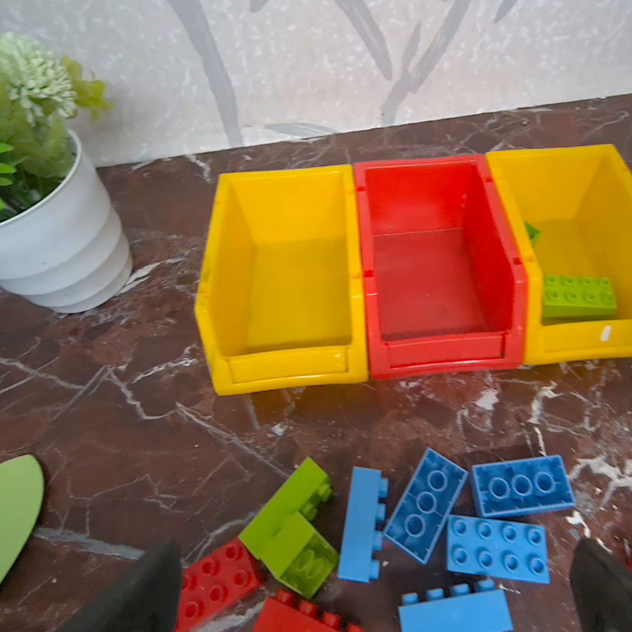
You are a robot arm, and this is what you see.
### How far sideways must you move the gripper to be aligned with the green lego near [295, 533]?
Estimate: 0.046 m left.

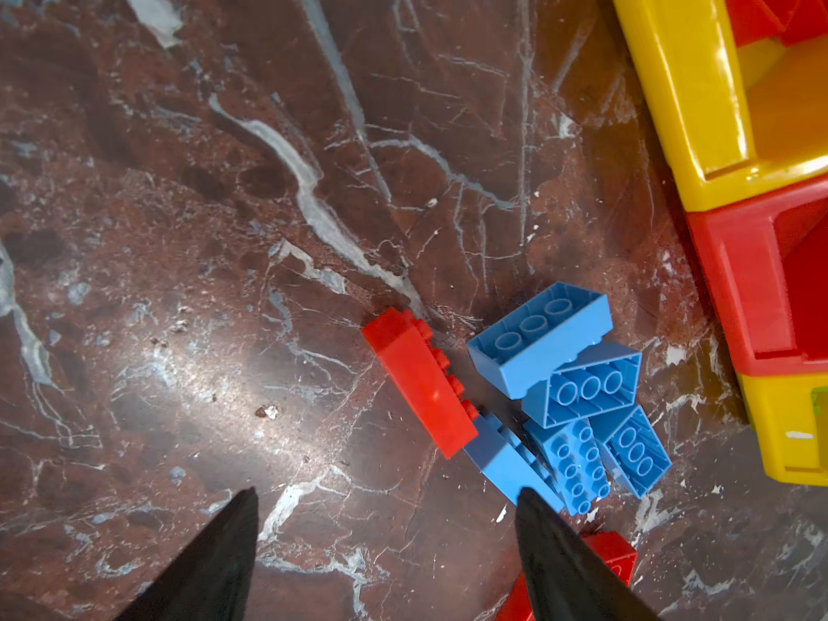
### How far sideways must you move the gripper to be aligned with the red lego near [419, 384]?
Estimate: 0.016 m right.

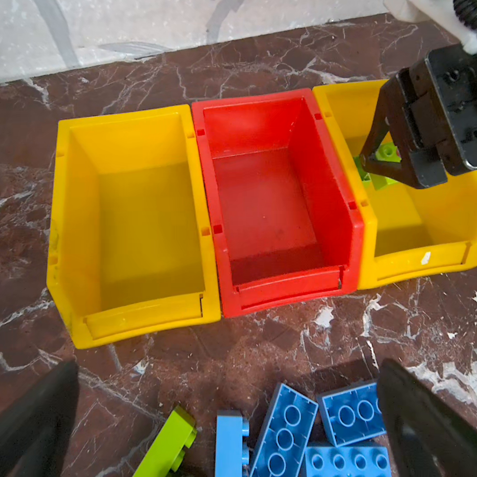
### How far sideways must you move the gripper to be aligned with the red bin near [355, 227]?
Estimate: 0.104 m right.

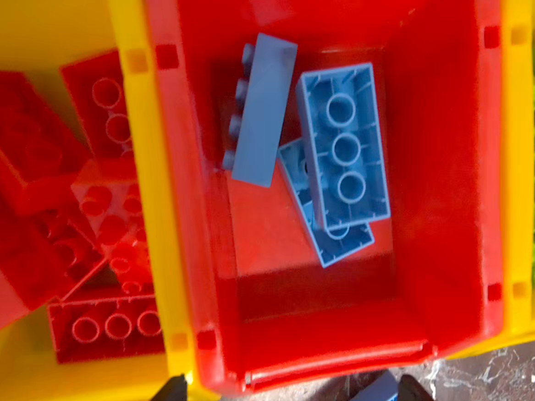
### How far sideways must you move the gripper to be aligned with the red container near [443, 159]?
Estimate: 0.069 m right.

